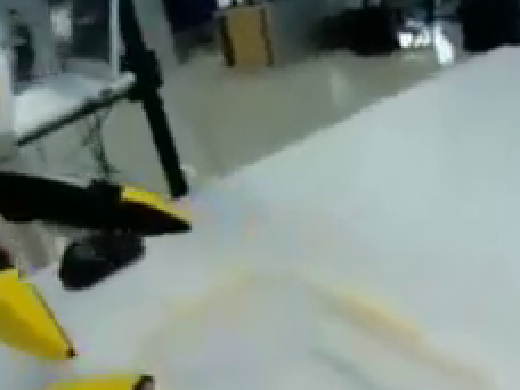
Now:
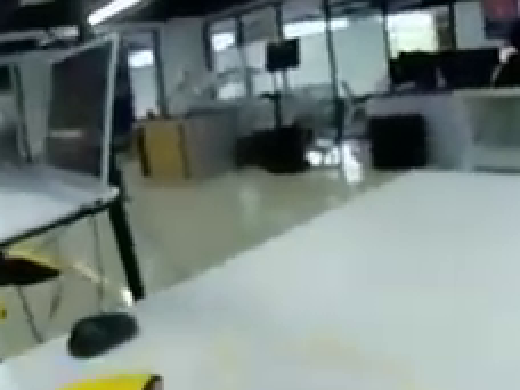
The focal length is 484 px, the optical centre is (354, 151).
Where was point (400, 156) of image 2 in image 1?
[492, 36]
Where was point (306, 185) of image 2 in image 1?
[395, 68]
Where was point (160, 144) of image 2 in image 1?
[243, 32]
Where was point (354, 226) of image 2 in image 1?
[424, 113]
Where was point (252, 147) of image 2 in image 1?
[339, 29]
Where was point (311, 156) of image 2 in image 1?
[401, 37]
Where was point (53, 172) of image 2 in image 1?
[76, 63]
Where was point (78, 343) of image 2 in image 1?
[71, 272]
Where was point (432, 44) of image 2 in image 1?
out of view
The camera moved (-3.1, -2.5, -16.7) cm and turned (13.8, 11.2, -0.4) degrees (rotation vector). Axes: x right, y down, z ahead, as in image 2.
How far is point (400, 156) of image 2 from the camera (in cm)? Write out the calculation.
In image 1: (492, 36)
Lens distortion: too large to triangulate
Estimated depth ≈ 473.5 cm
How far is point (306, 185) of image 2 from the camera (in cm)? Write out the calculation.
In image 1: (395, 68)
Lens distortion: small
Corrected for the turn = (395, 68) rotated by (-13.8, -11.2, 0.4) degrees = (300, 186)
Shift in x = 300 - 306 = -6 px, too small to triangulate
Estimated depth ≈ 448.4 cm
